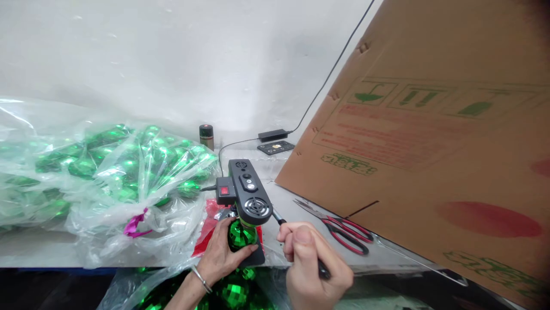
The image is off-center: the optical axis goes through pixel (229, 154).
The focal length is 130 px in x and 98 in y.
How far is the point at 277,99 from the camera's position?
0.61 metres

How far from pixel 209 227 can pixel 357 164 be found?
42.8cm

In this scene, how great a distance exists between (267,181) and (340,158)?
27.5 centimetres

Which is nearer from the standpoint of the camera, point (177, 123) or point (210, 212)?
point (210, 212)

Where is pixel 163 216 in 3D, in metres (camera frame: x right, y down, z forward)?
(-0.168, 0.208, 0.341)

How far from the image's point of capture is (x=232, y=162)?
0.29m

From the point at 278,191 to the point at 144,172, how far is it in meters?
0.45

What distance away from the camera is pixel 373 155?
29.7cm

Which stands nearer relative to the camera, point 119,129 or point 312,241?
point 312,241

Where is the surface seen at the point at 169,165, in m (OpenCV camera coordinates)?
(-0.180, 0.042, 0.407)

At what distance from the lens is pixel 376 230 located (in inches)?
15.26

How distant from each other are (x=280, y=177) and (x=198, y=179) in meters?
0.30

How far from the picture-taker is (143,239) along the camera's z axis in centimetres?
27.1

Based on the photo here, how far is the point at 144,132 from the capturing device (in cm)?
51.2

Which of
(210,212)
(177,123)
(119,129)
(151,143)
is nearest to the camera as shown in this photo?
(210,212)

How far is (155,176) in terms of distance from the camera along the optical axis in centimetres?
36.8

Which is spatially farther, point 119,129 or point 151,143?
point 119,129

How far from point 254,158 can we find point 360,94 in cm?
32.7

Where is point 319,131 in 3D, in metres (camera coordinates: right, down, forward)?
(0.227, -0.078, 0.337)

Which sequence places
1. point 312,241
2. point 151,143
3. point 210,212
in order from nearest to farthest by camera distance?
point 312,241 < point 210,212 < point 151,143

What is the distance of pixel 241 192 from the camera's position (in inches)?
8.52

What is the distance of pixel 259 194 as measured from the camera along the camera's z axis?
21.6cm

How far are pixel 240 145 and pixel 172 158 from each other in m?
0.28
